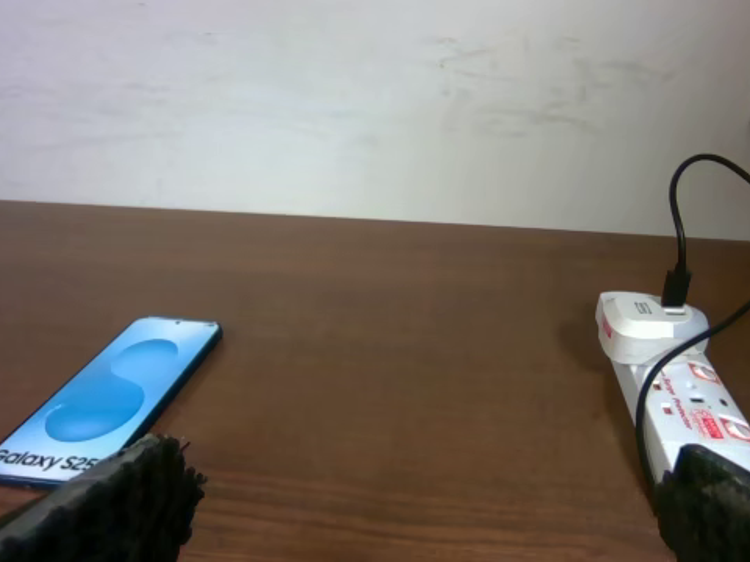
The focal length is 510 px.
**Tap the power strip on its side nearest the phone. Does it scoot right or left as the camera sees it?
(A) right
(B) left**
(A) right

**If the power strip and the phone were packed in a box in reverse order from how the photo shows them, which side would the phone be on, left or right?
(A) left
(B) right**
(B) right

